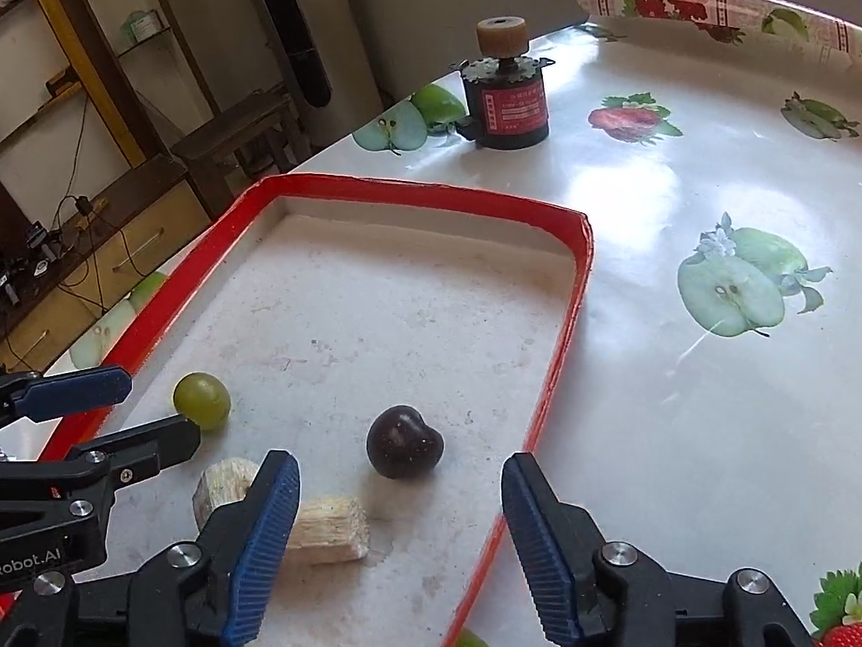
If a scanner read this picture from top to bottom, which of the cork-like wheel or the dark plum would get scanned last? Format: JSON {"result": "the dark plum"}
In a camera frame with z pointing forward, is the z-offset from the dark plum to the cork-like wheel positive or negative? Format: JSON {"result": "positive"}
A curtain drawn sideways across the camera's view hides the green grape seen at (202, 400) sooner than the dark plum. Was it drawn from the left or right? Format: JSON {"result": "left"}
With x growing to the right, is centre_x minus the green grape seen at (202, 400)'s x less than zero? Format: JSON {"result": "no"}
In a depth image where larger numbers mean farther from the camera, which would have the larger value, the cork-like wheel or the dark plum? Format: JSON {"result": "the cork-like wheel"}
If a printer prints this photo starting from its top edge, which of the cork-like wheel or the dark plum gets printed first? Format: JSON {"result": "the cork-like wheel"}
